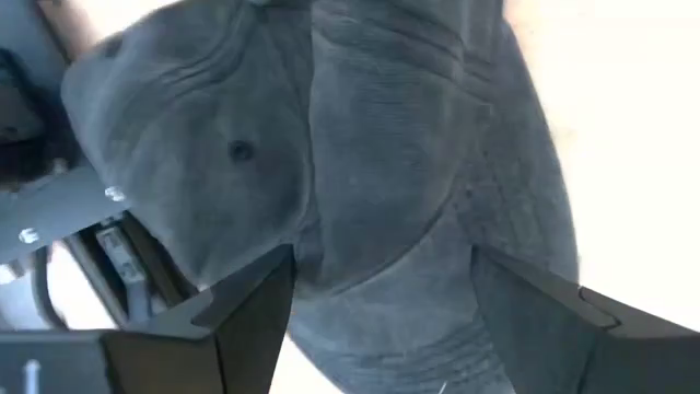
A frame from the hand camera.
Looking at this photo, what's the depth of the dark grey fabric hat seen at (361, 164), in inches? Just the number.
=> 4.6
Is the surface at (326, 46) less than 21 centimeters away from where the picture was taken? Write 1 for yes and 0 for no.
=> 1
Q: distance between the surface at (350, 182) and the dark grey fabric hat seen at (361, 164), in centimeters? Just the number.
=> 0.7
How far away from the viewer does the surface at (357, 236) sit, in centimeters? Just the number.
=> 12.0
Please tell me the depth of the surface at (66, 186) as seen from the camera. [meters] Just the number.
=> 0.192
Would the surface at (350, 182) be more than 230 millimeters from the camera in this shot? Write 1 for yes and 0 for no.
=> 0
